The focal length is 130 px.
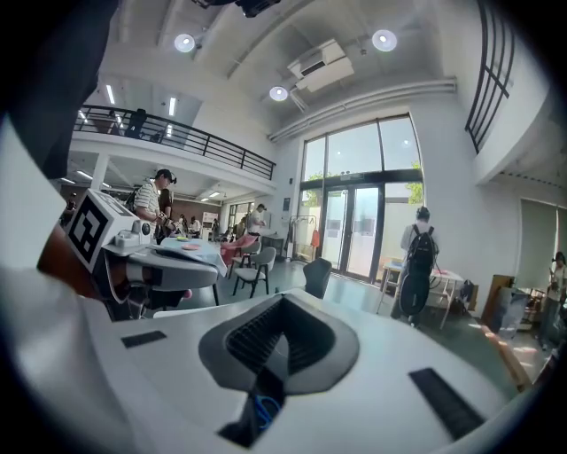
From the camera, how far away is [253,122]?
4.198m

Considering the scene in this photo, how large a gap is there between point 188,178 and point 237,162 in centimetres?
169.3

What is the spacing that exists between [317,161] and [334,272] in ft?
11.452

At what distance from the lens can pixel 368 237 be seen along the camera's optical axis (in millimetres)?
2940

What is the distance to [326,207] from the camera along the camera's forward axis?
376.7cm

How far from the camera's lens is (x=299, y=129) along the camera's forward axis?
13.323ft

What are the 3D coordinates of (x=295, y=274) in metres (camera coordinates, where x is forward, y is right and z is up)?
(3.246, 0.250, -1.221)

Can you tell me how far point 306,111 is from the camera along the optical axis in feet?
12.592

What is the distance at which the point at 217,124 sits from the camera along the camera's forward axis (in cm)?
345.2

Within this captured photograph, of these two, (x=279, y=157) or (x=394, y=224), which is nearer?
(x=394, y=224)

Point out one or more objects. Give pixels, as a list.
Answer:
- scissors (264, 409)

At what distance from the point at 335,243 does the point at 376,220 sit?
1.244m

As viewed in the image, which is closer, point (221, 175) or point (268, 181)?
point (221, 175)

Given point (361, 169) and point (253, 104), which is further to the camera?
point (253, 104)

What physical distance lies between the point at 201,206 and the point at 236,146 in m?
3.664

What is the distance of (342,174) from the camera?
11.445 ft

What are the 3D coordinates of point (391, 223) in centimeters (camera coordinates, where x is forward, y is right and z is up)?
(258.4, 242.2, 5.4)

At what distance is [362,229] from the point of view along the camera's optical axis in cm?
306.3
